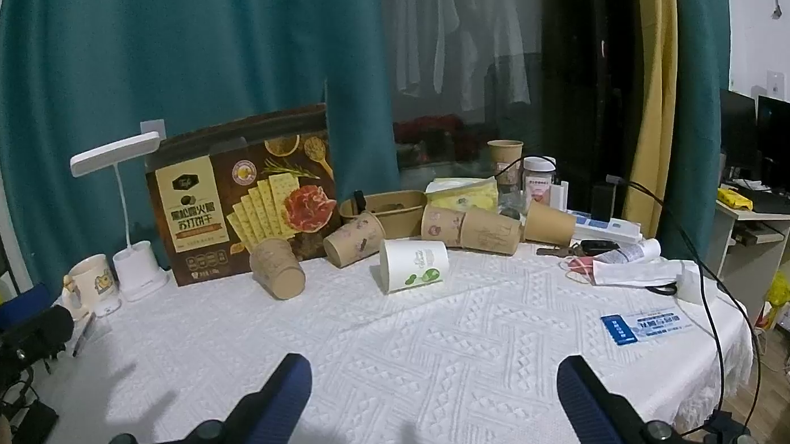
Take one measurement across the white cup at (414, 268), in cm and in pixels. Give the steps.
Actual span ≈ 6.2 cm
Edge pixels: (413, 240), (415, 287)
Span in the image = √((415 − 413)² + (287 − 240)²) = 47 px
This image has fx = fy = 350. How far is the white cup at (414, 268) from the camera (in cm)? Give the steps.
Distance = focal length × actual span ÷ span in the image = 350 × 6.2 ÷ 47 = 46.2 cm
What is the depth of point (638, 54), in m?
0.762
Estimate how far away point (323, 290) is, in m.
0.486
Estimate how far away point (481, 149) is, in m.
1.211
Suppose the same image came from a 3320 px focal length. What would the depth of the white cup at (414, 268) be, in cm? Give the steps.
Distance = focal length × actual span ÷ span in the image = 3320 × 6.2 ÷ 47 = 438.0 cm
